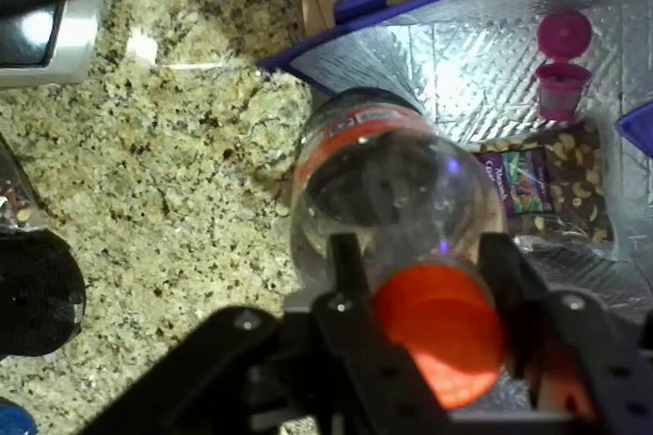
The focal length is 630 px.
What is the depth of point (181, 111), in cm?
55.9
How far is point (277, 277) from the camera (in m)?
0.57
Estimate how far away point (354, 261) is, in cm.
14.9
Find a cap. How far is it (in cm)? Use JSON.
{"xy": [433, 308], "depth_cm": 13.4}
